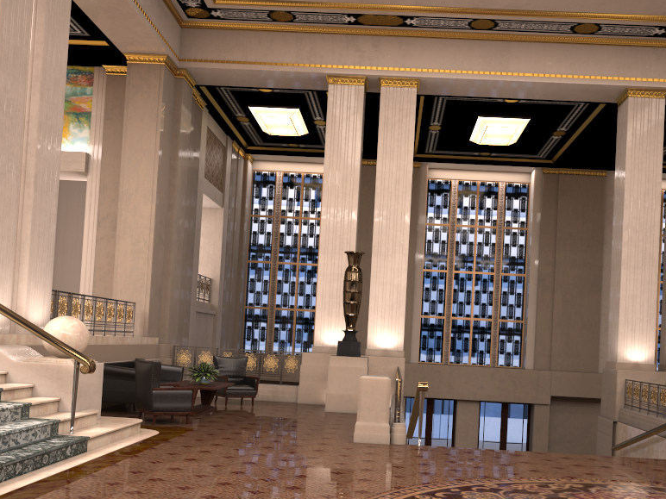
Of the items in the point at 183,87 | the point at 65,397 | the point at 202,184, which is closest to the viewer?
the point at 65,397

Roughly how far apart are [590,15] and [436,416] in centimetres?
1143

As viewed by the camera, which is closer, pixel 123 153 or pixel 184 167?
pixel 123 153

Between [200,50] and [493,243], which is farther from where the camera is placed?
[493,243]

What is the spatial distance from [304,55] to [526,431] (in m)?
12.0

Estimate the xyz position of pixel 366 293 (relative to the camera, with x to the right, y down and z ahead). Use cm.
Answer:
(94, 124, 2127)

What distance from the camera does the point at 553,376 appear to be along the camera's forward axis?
66.4ft

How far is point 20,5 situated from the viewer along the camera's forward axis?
9286 mm

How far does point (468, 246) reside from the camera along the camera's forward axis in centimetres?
2187

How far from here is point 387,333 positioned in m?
14.4

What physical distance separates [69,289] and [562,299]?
46.7 ft

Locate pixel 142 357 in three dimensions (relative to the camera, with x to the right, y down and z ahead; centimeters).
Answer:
(-340, 194, 1367)

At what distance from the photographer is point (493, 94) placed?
15534 millimetres

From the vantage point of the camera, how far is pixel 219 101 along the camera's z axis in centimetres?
1777

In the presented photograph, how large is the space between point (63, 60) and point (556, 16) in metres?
8.49

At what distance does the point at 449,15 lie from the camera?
14133 millimetres

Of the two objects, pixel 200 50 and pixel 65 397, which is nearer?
pixel 65 397

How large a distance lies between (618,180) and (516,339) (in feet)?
25.2

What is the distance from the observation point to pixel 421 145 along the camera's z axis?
66.9ft

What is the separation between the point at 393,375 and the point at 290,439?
5.31m

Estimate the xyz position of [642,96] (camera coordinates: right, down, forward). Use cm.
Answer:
(594, -292, 1462)

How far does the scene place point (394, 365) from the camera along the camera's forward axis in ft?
46.2

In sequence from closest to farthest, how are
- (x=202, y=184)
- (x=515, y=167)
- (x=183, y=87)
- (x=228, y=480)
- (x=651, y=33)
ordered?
(x=228, y=480), (x=651, y=33), (x=183, y=87), (x=202, y=184), (x=515, y=167)
